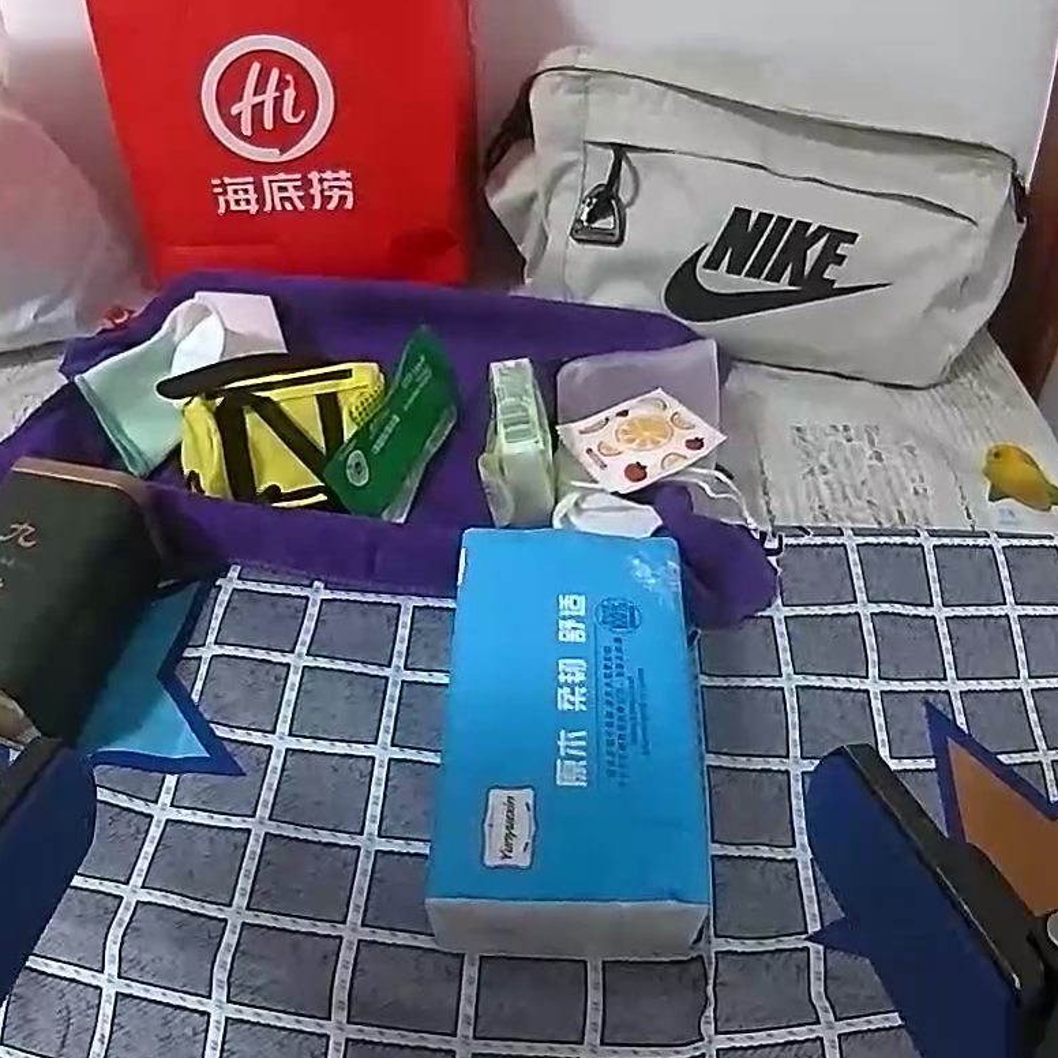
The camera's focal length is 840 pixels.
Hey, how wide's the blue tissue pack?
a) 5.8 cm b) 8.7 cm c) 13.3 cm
b) 8.7 cm
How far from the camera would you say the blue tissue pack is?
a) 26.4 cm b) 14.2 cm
a) 26.4 cm
